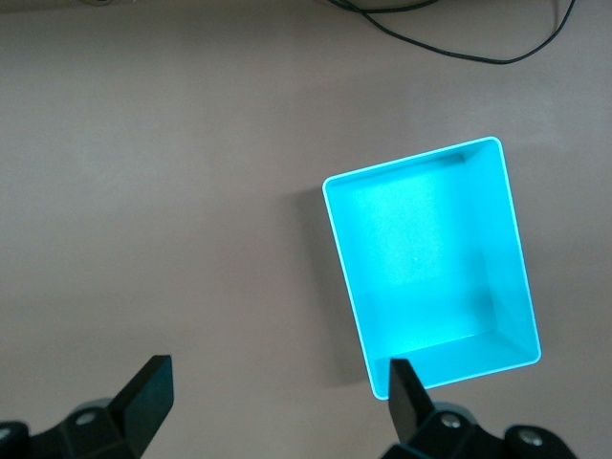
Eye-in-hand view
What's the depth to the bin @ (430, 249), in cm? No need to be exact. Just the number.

59

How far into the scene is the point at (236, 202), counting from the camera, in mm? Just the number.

586

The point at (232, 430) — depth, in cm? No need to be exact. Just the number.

63

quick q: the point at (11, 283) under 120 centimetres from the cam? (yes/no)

yes

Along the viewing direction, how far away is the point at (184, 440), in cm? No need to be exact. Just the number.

63

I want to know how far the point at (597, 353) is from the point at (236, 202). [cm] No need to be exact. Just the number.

65

